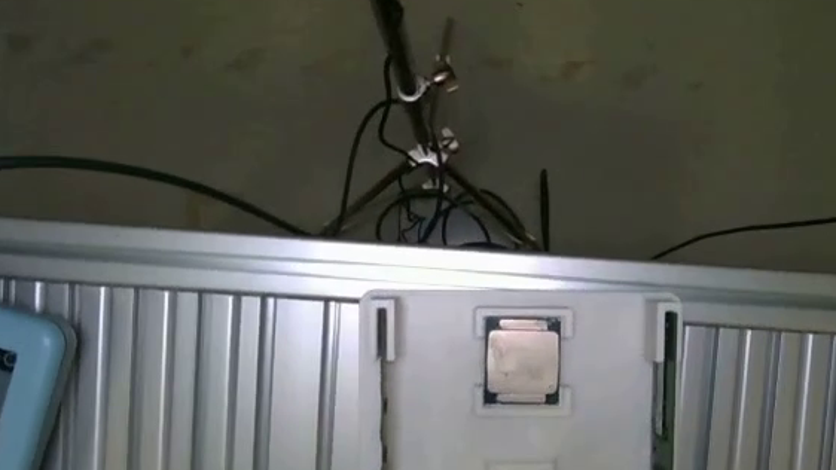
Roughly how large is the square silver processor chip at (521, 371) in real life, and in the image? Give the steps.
Actual size: about 5.0 cm
Opposite edges: (521, 402), (523, 319)
Apparent size = sqrt((523 - 521)^2 + (402 - 319)^2) = 83 px
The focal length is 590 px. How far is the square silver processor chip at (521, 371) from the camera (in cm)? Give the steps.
Distance = focal length * actual size / apparent size = 590 * 5.0 / 83 = 35.5 cm
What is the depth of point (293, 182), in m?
1.212
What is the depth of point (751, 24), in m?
1.244
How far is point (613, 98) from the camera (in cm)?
123.1
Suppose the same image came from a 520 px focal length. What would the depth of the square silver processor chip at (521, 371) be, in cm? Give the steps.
Distance = focal length * actual size / apparent size = 520 * 5.0 / 83 = 31.3 cm
